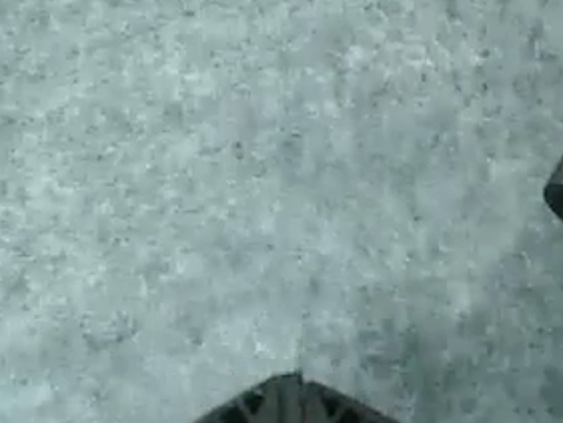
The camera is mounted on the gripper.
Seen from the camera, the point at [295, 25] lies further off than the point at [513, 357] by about 1.4in.
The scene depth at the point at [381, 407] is 6.3in.
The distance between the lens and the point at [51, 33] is 8.0in.
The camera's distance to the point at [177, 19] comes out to 7.9in.
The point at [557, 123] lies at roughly 7.0in from the camera.
